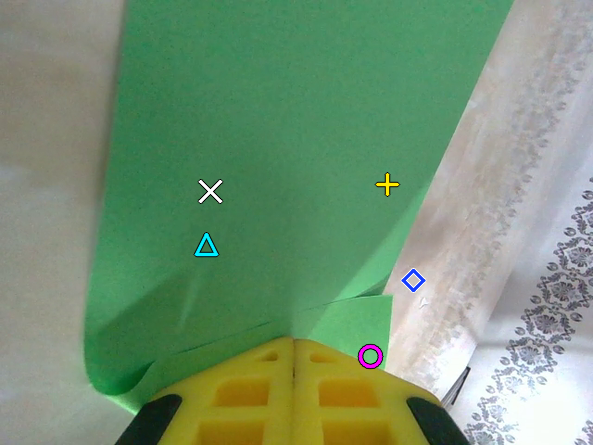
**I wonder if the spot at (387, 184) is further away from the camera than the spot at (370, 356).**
No.

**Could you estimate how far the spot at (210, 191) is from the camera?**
5.8 cm.

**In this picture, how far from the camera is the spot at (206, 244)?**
6.2 cm.

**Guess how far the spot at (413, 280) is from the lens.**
16.2 cm.

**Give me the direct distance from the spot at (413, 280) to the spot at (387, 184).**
7.7 cm.

